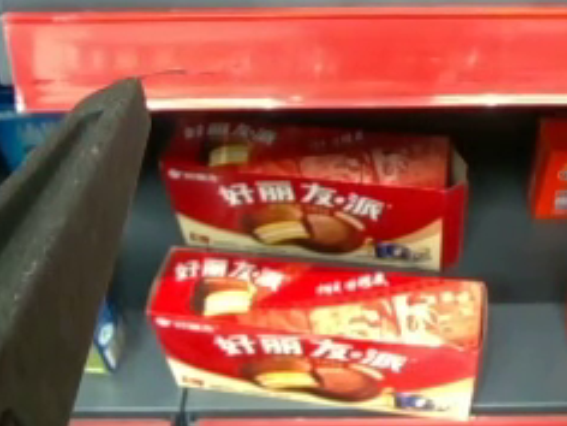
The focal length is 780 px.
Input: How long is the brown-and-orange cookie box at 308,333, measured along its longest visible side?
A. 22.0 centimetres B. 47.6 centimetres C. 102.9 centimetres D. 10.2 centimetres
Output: A
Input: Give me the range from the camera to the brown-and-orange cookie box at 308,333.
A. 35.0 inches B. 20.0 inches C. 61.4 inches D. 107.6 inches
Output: B
